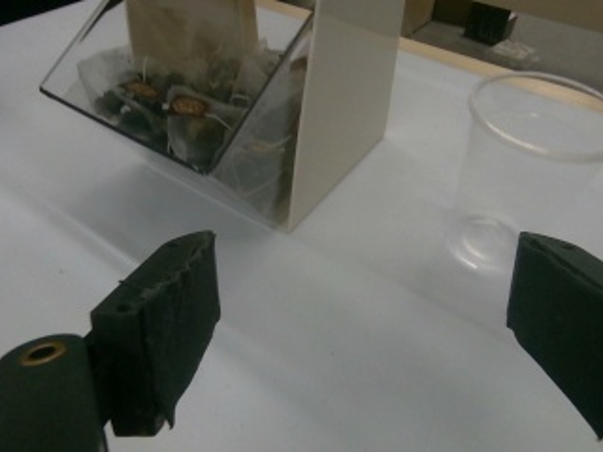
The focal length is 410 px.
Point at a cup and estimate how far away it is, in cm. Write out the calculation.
Pixel: (549, 129)
Opposite edges: (474, 121), (566, 210)
Span in pixels = sqrt((566 - 474)**2 + (210 - 121)**2) = 128 px
True span ~ 6.1 cm
Depth = focal length * true span / span in pixels = 410 * 6.1 / 128 = 19.5 cm
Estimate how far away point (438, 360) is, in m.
0.203
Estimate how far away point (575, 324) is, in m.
0.075
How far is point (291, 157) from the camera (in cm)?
22.9
